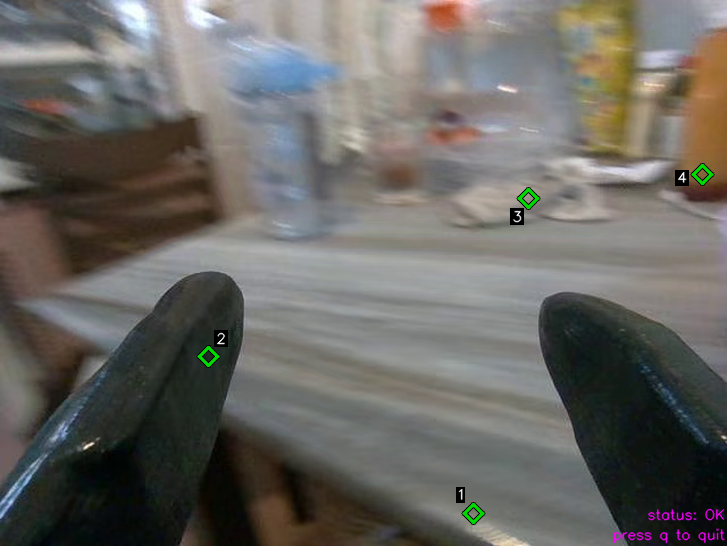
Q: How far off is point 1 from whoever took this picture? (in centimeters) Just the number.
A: 17.6
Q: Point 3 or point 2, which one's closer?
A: point 2
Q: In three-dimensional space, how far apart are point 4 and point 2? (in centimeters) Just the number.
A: 53.0
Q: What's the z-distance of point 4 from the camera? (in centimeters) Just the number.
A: 45.7
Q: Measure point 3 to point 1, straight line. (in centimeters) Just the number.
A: 36.8
